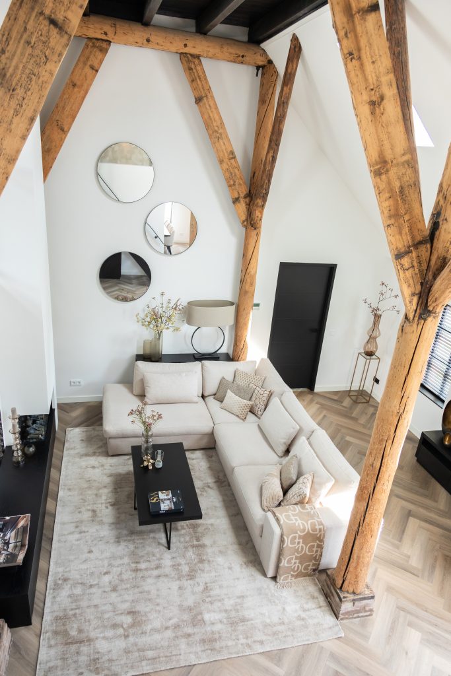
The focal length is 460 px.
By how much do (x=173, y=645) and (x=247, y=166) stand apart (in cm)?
509

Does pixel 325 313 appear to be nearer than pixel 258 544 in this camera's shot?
No

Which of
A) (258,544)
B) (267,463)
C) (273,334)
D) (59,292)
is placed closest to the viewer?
(258,544)

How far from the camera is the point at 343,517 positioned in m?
3.89

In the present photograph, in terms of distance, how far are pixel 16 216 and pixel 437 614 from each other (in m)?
4.78

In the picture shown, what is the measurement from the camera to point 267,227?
20.1ft

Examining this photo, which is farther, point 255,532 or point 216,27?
point 216,27

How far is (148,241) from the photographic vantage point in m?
5.73

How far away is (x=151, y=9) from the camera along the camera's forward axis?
4.25m

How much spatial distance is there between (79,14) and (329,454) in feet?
12.4

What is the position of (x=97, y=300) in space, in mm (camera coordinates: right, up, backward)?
(-1611, 478, -5812)

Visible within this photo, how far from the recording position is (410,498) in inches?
195

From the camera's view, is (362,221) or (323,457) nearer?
(323,457)

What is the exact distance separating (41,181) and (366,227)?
423cm

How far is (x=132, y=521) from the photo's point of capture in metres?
4.25

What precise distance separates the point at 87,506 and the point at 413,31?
15.3 ft

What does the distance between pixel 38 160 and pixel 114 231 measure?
1.29 meters

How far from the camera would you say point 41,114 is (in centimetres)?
502

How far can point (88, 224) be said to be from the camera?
550 cm

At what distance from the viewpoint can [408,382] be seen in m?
2.98

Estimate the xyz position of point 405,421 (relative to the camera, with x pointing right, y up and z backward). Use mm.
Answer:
(1203, -558, -3084)

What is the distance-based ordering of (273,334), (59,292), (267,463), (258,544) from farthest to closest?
(273,334), (59,292), (267,463), (258,544)

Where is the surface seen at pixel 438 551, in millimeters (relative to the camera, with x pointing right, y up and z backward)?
(1983, -1986, -4297)
